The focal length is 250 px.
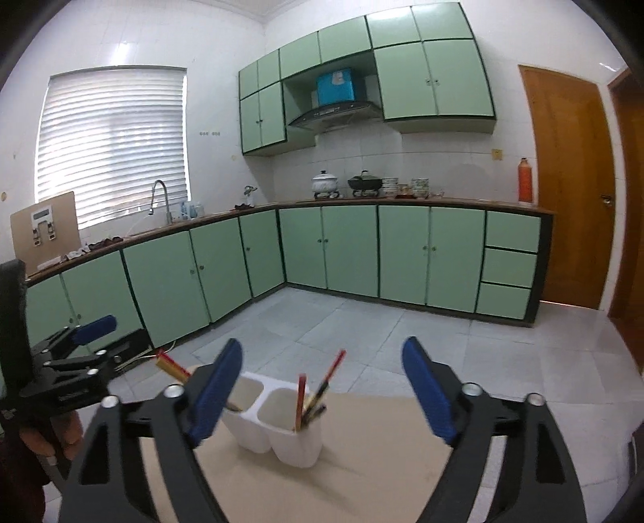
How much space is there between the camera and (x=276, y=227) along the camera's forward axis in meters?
2.11

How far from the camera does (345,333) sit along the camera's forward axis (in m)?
1.50

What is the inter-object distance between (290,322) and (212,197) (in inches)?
53.94

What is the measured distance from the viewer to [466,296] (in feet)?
4.61

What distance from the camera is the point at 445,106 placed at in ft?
3.75

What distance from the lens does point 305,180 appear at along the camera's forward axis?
8.026ft

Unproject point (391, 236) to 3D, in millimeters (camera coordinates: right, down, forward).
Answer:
(462, -250, 1585)

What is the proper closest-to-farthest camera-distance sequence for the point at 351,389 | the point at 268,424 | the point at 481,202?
1. the point at 268,424
2. the point at 351,389
3. the point at 481,202

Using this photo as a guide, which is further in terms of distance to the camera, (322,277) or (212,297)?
(322,277)

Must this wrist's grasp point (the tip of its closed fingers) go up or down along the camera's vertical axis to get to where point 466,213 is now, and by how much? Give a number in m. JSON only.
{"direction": "up", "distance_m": 0.391}

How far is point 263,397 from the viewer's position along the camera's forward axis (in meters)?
0.28

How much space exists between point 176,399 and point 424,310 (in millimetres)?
1751

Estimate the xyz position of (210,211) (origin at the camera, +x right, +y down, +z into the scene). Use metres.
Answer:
(-1.024, -0.570, 2.054)

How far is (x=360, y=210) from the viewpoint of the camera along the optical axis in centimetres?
165.3

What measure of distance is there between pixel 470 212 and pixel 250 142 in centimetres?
204.6

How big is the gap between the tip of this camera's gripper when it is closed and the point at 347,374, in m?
1.12

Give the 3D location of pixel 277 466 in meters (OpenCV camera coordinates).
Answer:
(-0.065, 0.285, 0.280)

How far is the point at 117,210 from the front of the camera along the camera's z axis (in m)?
1.34

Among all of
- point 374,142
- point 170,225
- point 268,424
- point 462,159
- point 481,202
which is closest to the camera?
point 268,424

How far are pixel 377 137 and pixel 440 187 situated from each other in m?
0.70

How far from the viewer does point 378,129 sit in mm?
1854

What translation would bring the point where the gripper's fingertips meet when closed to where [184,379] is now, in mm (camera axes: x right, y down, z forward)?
(-166, 89, 114)

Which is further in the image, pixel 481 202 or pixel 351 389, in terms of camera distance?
pixel 481 202

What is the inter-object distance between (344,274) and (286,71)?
1.88 meters

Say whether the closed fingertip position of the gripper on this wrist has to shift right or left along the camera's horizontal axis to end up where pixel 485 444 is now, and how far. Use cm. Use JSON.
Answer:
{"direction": "right", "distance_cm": 5.0}

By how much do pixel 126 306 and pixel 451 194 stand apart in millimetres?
2410

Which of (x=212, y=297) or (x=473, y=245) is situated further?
(x=212, y=297)
